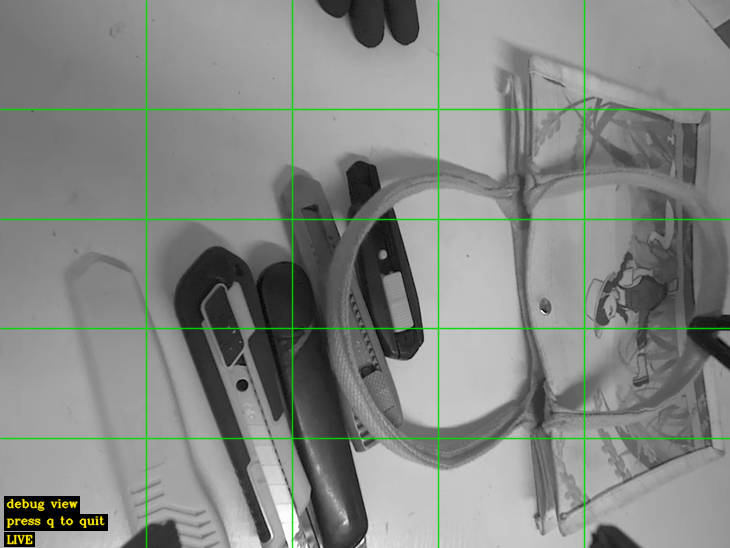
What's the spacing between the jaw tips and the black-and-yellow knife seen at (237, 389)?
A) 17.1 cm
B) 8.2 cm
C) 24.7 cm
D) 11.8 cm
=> D
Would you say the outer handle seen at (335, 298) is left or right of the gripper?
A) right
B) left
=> B
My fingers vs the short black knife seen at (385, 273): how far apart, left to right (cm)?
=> Right by 0.2 cm
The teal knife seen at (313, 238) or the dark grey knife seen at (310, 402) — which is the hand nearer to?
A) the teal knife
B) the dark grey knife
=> B
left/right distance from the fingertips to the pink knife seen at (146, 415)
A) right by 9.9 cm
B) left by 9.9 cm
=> B
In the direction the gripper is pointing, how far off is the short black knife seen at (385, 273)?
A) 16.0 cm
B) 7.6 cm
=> A
